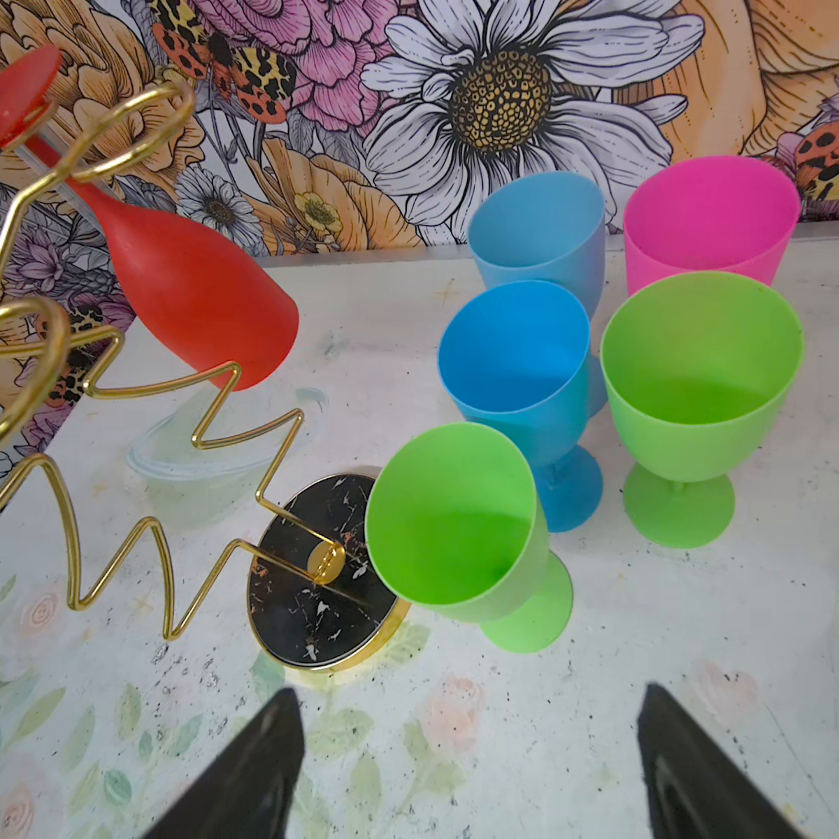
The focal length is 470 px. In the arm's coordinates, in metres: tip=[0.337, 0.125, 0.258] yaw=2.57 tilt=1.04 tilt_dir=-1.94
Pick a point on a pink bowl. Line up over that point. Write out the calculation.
Pink bowl: at (712, 217)
Where the gripper would land: (586, 733)
Offset right in the image ≈ 0.121 m
Offset up in the image ≈ 0.250 m
Image right, in the arm's axes = (cos(yaw), sin(yaw)) = (cos(2.57), sin(2.57)) = (-0.841, 0.541)
Image up, in the arm's axes = (-sin(yaw), cos(yaw)) = (-0.541, -0.841)
Move = offset right × image right + offset up × image up = 0.121 × (-0.841, 0.541) + 0.250 × (-0.541, -0.841) = (-0.237, -0.145) m
Target = tip + move = (0.337, 0.125) + (-0.237, -0.145) = (0.100, -0.020) m
Distance to move = √((-0.237)² + (-0.145)²) = 0.278 m
Lined up before moving (within 0.02 m)? 0.278 ≥ 0.02, so no
